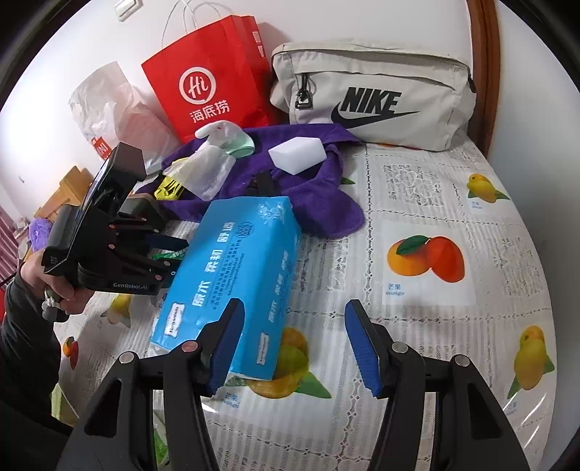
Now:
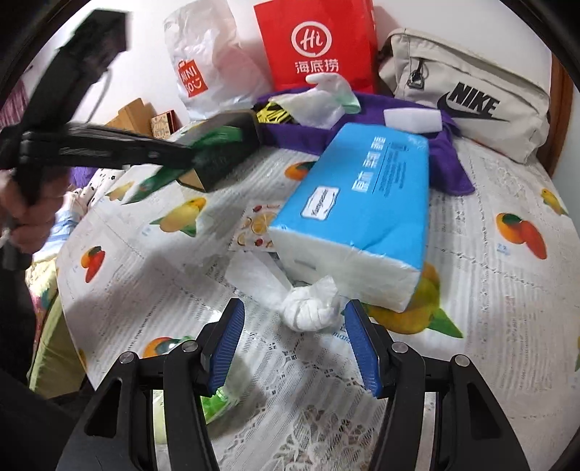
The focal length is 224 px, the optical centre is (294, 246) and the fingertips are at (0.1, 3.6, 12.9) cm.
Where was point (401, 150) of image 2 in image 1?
[245, 236]
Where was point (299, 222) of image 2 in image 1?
[164, 339]
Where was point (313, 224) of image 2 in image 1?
[171, 340]
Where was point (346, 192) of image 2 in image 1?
[188, 308]
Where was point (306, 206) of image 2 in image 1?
[166, 324]
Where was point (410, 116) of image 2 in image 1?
[288, 156]
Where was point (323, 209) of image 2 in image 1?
[175, 327]
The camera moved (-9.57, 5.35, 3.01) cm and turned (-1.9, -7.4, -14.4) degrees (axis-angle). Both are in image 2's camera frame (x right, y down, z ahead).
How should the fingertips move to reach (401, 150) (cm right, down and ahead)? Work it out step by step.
Same point in image 1: (245, 236)
Lens distortion: too large to triangulate
Depth ≈ 14.8 cm
Right of the camera ≈ 8.3 cm
Down from the camera ≈ -7.5 cm
Offset = (right, down, depth) − fingertips = (8.3, -7.5, 14.8) − (0.1, 3.6, 12.9) = (8.2, -11.1, 1.9) cm
Between the fingers? no
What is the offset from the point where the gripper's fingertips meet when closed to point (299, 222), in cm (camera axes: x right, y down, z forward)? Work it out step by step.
Same point in image 1: (164, 339)
Lens distortion: too large to triangulate
Depth ≈ 12.1 cm
Right of the camera = (x − centre x) × depth / focal length = (299 − 294) × 12.1 / 224 = 0.3 cm
Down from the camera = (y − centre y) × depth / focal length = (222 − 246) × 12.1 / 224 = -1.3 cm
Offset = (right, down, depth) − fingertips = (0.3, -1.3, 12.1) − (0.1, 3.6, 12.9) = (0.2, -4.9, -0.8) cm
Between the fingers? no
